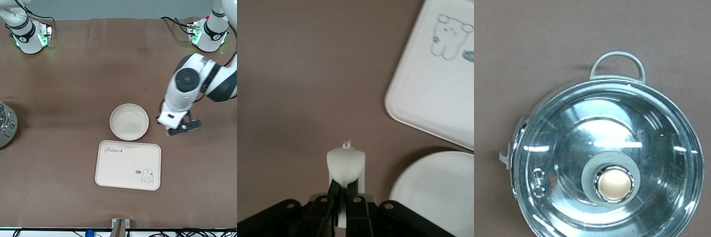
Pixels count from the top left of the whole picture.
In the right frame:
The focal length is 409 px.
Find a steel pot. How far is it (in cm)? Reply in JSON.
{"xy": [610, 179], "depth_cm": 46.6}
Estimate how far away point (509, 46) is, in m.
0.633
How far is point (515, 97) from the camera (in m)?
0.639
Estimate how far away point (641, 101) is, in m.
0.538
